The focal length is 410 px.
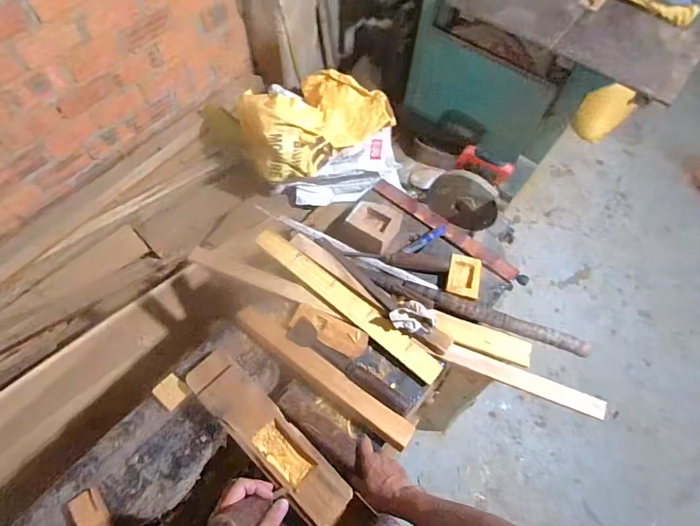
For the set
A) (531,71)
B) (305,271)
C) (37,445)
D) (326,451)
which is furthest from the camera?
(531,71)

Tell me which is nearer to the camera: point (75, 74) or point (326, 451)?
point (326, 451)

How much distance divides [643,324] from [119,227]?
6.487 ft

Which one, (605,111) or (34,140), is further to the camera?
(605,111)

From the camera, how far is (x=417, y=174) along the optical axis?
1.779 metres

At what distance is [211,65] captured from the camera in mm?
1587

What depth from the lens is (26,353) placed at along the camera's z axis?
1.147m

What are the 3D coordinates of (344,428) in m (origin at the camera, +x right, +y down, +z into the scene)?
(-0.010, 0.308, 0.738)

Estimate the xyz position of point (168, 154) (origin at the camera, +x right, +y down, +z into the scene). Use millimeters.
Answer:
(-671, -397, 1521)

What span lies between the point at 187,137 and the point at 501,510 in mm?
1723

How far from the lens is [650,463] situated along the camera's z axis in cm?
139.0

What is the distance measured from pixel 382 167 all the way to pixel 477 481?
113.0cm

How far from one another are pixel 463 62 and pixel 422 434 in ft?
4.652

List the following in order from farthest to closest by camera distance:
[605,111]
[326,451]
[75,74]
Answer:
[605,111]
[75,74]
[326,451]

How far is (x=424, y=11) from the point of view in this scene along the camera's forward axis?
1.605 metres

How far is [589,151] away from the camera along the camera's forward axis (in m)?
2.057

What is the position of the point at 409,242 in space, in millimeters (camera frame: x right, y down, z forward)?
(132, -43, 924)

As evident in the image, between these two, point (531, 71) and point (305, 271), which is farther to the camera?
point (531, 71)

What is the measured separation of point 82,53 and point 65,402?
99.8 cm

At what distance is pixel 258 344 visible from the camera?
82.0 centimetres

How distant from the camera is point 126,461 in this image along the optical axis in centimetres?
70.2

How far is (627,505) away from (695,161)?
159.5 centimetres

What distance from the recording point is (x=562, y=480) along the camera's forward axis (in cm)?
133.9
